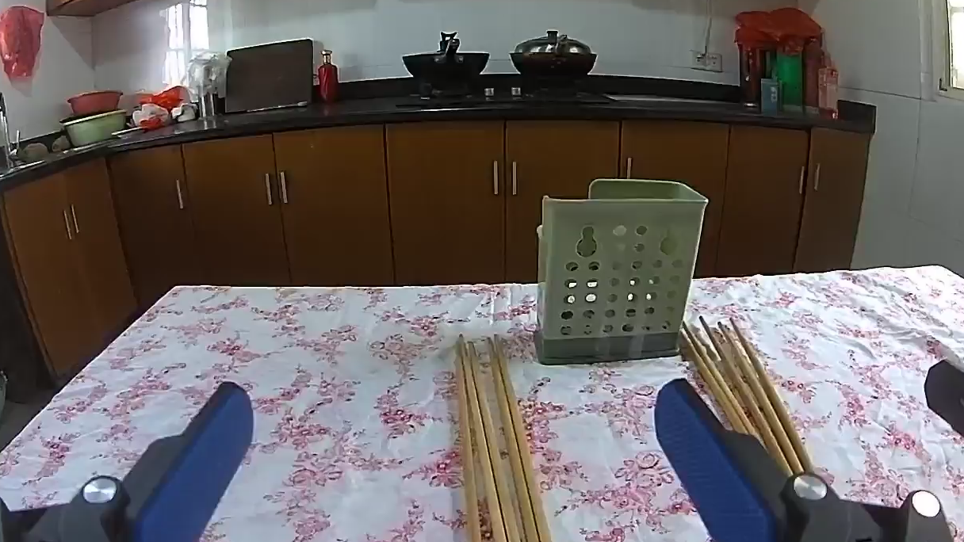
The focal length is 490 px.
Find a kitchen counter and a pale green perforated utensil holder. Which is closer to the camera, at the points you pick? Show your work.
Kitchen counter: at (460, 103), depth ≈ 153.9 cm
Pale green perforated utensil holder: at (622, 275), depth ≈ 36.8 cm
Compare the depths: 36.8 < 153.9
Closer to the camera: pale green perforated utensil holder
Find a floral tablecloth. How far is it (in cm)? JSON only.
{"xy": [317, 368], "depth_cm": 39.4}
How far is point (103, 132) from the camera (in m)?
1.74
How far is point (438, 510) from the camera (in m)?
0.25
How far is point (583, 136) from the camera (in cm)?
148.0
